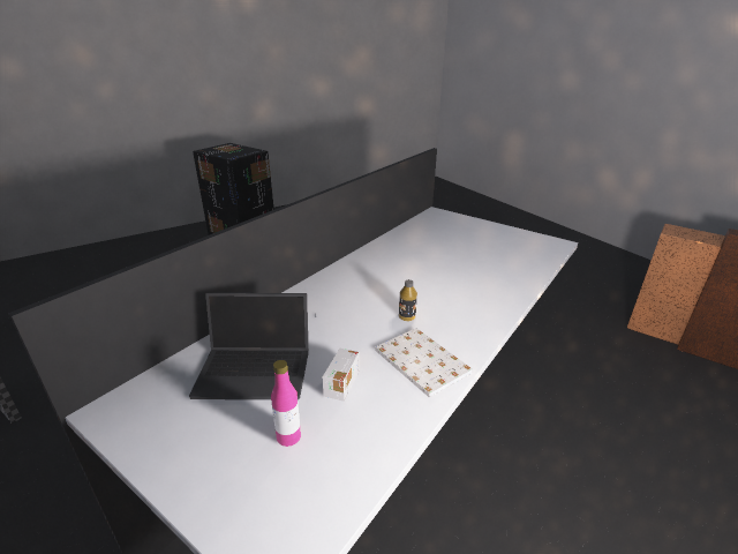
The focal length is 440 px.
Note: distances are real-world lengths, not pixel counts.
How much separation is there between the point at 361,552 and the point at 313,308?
0.882 m

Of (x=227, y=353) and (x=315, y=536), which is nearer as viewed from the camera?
(x=315, y=536)

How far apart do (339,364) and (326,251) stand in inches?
28.03

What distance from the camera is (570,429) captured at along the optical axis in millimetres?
2068

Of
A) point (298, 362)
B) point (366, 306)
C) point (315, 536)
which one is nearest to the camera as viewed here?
point (315, 536)

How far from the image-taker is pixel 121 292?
117.4 cm

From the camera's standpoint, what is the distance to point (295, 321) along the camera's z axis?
4.418ft

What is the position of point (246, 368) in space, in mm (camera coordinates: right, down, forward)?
(-358, 268, 1298)

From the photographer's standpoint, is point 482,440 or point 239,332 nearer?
point 239,332

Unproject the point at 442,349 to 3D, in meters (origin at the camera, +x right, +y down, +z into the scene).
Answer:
(0.227, 0.223, 1.378)

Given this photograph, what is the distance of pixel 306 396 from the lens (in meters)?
1.221

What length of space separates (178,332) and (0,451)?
1.318 m

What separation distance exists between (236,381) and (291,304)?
266 mm

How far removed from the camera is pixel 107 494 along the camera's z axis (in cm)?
132.7

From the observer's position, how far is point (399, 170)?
2.114m

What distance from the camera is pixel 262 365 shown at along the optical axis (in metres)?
1.311

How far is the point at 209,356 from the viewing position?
1.348 metres

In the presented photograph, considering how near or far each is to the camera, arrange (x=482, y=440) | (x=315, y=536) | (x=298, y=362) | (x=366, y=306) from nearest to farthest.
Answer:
(x=315, y=536) < (x=298, y=362) < (x=366, y=306) < (x=482, y=440)

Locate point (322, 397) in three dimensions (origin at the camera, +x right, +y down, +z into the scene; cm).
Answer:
(-12.8, 33.0, 121.7)

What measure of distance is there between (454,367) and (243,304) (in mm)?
654

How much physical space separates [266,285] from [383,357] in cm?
52.9

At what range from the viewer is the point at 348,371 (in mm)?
1203
